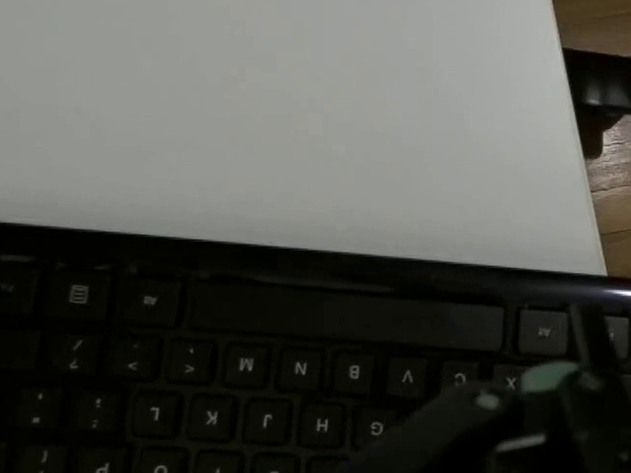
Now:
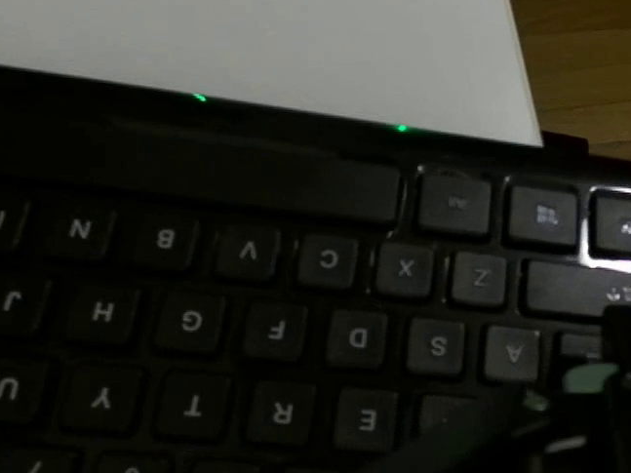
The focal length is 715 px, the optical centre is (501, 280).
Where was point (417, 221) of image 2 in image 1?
[518, 348]
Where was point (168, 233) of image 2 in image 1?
[355, 367]
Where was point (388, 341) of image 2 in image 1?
hidden
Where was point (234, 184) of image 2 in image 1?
[393, 329]
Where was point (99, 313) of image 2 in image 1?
[319, 426]
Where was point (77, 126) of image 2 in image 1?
[287, 293]
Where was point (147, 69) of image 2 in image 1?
[318, 225]
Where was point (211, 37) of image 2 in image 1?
[360, 195]
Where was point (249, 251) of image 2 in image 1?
[407, 377]
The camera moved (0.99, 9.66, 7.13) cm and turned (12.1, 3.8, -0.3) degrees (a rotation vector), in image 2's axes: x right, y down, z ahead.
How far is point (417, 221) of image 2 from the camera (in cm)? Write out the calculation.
In image 1: (518, 348)
Lens distortion: small
Without the rotation = (518, 348) rotated by (-12.1, -3.8, 0.3) degrees = (469, 506)
Parallax in y = 506 − 221 = 285 px
Pixels from centre = 506 − 280 = 226 px
Depth = (focal length × move down − pixels from centre × move ahead) ÷ parallax = (715 × 9.66 − 226 × 7.13) ÷ 285 = (6906.9 − 1611.38) ÷ 285 = 5295.52 ÷ 285 = 18.6 cm
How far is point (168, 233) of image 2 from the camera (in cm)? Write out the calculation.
In image 1: (355, 367)
Lens distortion: small
Without the rotation = (355, 367) rotated by (-12.1, -3.8, 0.3) degrees = (295, 529)
Parallax in y = 529 − 233 = 296 px
Pixels from centre = 529 − 280 = 249 px
Depth = (focal length × move down − pixels from centre × move ahead) ÷ parallax = (715 × 9.66 − 249 × 7.13) ÷ 296 = (6906.9 − 1775.37) ÷ 296 = 5131.53 ÷ 296 = 17.3 cm
